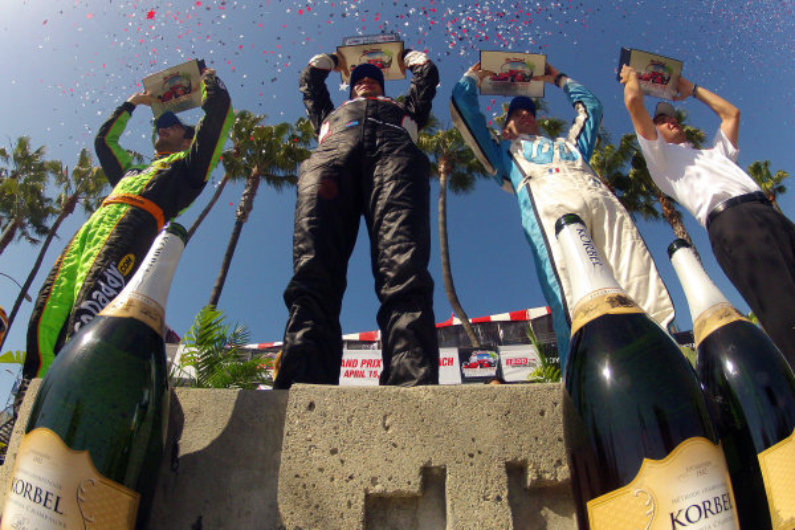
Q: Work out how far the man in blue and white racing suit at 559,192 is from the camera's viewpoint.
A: Close to 8.3 ft.
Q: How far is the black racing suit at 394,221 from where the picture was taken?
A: Estimated at 7.3 ft.
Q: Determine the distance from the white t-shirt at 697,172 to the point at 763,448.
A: It's about 5.6 ft.
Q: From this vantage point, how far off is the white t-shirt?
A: That's 8.6 ft.
